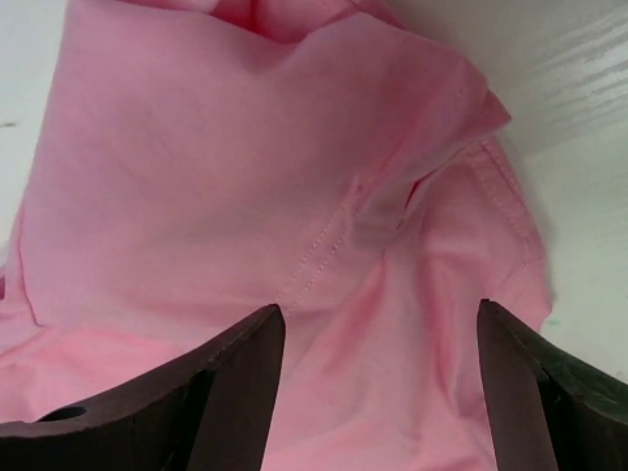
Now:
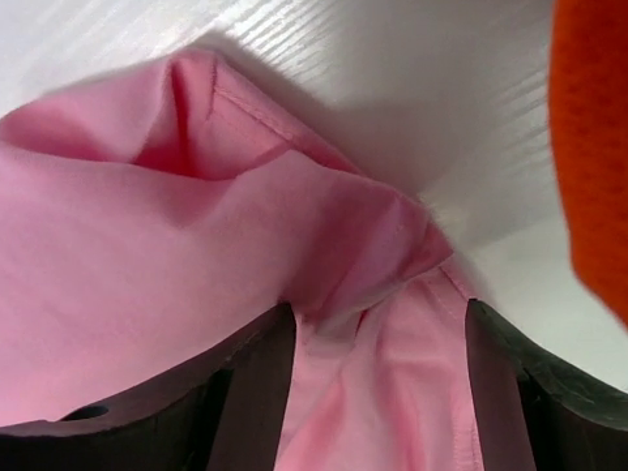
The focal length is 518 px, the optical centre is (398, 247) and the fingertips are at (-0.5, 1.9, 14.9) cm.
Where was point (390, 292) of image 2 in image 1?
[445, 160]
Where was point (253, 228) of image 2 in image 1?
[322, 84]
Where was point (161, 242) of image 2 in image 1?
[232, 91]
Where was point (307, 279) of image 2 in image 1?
[367, 143]
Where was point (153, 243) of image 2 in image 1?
[224, 92]
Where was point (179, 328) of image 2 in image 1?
[241, 184]
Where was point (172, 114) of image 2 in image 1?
out of view
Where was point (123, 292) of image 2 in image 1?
[189, 149]
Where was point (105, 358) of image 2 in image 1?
[169, 214]
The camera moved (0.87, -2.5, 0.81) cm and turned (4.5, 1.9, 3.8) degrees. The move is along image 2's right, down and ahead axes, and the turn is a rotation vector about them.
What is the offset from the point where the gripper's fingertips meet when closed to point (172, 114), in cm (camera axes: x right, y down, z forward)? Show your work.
Match in image 1: out of view, so can't triangulate
Depth ≈ 13.6 cm
Right of the camera = (x - centre x) * depth / focal length = (172 - 398) * 13.6 / 518 = -5.9 cm
Down from the camera = (y - centre y) * depth / focal length = (114 - 247) * 13.6 / 518 = -3.5 cm
Offset = (right, down, depth) - fingertips = (-5.9, -3.5, 13.6) - (-0.5, 1.9, 14.9) = (-5.4, -5.4, -1.3) cm
Would the fingertips close on that exact spot? no
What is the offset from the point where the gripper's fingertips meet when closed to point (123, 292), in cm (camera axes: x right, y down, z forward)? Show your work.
Match in image 1: (189, 149)
Lens distortion: small
With the camera's turn undone = (189, 149) rotated by (-4.5, -1.9, -3.8) degrees = (166, 204)
Disparity in y = 204 - 292 = -88 px
Pixels from centre = 204 - 247 = -43 px
Depth = (focal length * move down - pixels from centre * move ahead) / disparity = (518 * (-2.5) - (-43) * 0.81) / (-88) = (-1295 - (-34.83)) / (-88) = -1260.17 / (-88) = 14.3 cm
Right of the camera = (x - centre x) * depth / focal length = (123 - 398) * 14.3 / 518 = -7.6 cm
Down from the camera = (y - centre y) * depth / focal length = (292 - 247) * 14.3 / 518 = 1.2 cm
Offset = (right, down, depth) - fingertips = (-7.6, 1.2, 14.3) - (-0.5, 1.9, 14.9) = (-7.1, -0.7, -0.6) cm
Would the fingertips close on that exact spot? no
